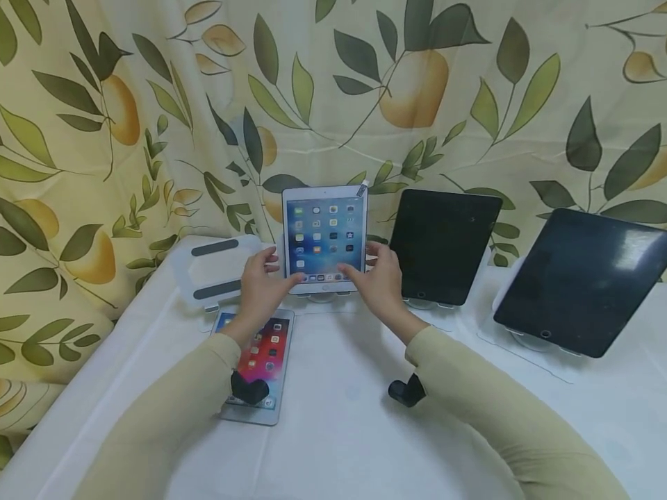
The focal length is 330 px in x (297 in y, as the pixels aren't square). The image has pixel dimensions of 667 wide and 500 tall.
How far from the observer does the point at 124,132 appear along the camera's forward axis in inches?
18.87

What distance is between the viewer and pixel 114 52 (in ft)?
1.48

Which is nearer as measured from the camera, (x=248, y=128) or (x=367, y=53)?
(x=367, y=53)

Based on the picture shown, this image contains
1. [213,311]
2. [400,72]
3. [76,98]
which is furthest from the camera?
[213,311]

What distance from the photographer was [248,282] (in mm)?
470

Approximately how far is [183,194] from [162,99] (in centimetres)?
21.5

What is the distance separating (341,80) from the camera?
0.48 metres

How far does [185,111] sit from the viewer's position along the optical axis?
21.00 inches

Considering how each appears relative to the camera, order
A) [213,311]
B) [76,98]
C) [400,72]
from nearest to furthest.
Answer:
1. [76,98]
2. [400,72]
3. [213,311]

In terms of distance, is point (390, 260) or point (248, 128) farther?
point (248, 128)

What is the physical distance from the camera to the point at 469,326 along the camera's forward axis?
0.60m

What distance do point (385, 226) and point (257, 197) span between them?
264mm

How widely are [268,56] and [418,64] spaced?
0.21 metres

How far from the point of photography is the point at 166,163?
0.63m

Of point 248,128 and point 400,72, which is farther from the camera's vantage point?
point 248,128

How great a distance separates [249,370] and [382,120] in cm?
46.7

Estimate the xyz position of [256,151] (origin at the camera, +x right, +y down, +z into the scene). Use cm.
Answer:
(-14.0, -19.7, 58.7)

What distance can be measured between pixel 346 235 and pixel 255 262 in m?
0.16

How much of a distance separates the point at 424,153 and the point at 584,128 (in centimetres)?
19.7

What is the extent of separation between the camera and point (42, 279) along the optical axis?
1.298ft

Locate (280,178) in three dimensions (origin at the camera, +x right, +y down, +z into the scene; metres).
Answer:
(-0.102, -0.149, 0.619)

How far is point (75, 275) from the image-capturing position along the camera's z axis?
0.49 meters

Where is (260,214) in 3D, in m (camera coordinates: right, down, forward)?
(-0.153, -0.082, 0.684)
